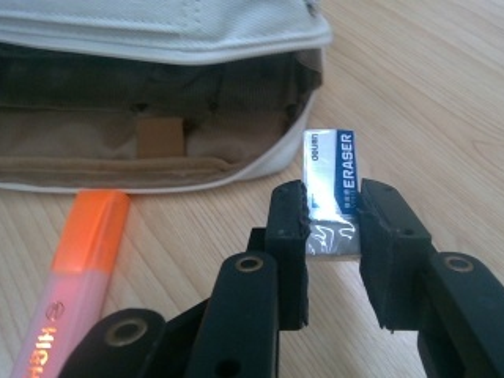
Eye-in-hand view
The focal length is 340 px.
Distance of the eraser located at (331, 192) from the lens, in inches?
3.6 in.

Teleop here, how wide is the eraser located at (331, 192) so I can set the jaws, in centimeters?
1.4 cm.

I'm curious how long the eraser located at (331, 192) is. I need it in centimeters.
3.5 cm.

